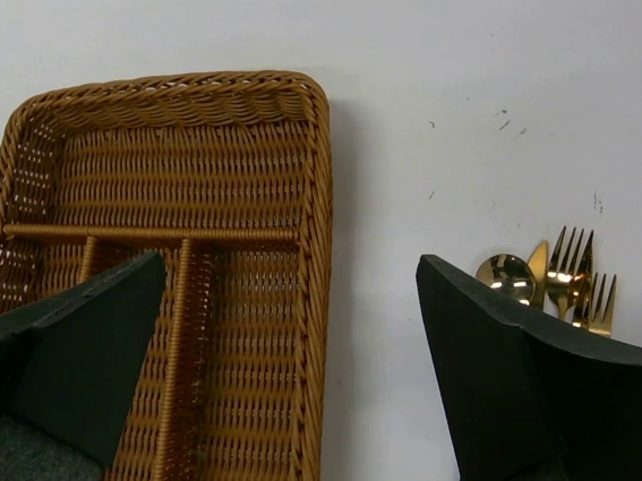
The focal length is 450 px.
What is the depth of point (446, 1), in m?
0.39
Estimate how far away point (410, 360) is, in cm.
32.6
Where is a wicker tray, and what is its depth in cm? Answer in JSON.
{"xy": [203, 169], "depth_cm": 39.7}
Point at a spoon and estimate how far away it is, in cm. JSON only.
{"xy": [507, 274], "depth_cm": 29.7}
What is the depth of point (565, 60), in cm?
35.1
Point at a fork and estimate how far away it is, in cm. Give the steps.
Position in the image: (565, 276)
Opposite edges: (557, 304), (582, 228)
Size in pixels = √((582 − 557)² + (304 − 228)²) = 80 px
Real size ≈ 5.8 cm
Distance from the camera = focal length × real size / size in pixels = 450 × 5.8 / 80 = 32.6 cm
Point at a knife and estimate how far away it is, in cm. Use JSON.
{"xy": [538, 260], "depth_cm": 31.9}
